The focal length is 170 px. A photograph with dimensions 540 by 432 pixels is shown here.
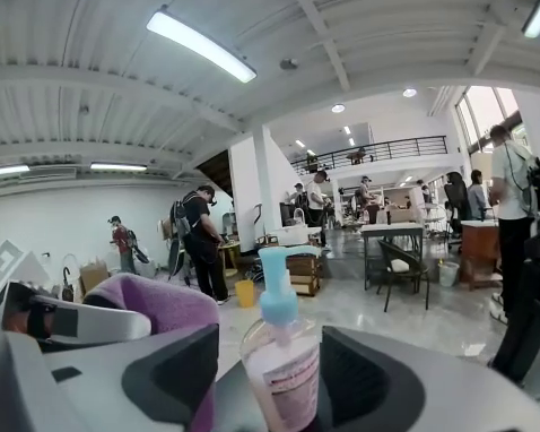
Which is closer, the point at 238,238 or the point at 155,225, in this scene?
the point at 238,238

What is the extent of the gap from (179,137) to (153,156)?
0.702 metres

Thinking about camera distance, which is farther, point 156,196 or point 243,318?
point 156,196

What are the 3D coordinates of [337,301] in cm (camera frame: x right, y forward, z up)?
(76.9, 169.4, -94.1)

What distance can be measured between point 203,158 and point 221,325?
11.660ft

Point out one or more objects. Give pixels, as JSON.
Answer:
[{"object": "soap dispenser", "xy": [280, 368]}]

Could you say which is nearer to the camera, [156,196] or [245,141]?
[245,141]

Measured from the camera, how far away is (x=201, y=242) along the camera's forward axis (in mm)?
1898

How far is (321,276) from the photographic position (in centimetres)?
247.8

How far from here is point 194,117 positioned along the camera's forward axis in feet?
7.759

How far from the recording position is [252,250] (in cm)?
359.3

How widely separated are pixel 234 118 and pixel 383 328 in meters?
3.604

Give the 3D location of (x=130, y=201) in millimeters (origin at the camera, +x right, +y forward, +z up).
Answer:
(-3652, 3778, 493)

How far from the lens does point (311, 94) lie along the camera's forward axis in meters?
2.329

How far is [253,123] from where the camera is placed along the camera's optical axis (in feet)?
9.494

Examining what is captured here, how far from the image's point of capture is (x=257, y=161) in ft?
9.485

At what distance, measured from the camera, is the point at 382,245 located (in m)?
1.478

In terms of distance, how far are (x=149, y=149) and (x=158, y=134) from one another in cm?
60.4
